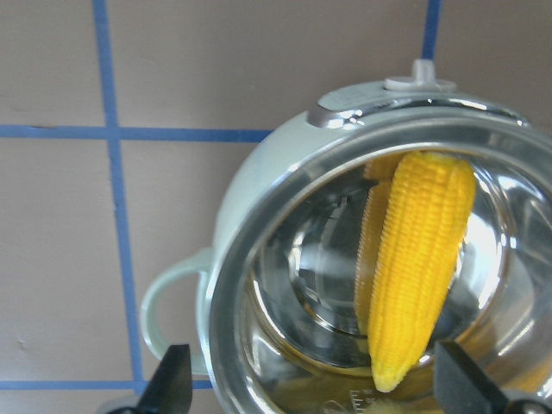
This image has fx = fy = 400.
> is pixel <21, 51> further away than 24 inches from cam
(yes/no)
No
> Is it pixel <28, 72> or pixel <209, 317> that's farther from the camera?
Pixel <28, 72>
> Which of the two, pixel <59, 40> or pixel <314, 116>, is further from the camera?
Pixel <59, 40>
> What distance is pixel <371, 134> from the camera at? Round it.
About 8 inches
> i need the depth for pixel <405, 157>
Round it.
About 10 inches
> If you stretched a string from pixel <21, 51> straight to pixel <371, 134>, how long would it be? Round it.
About 10 inches
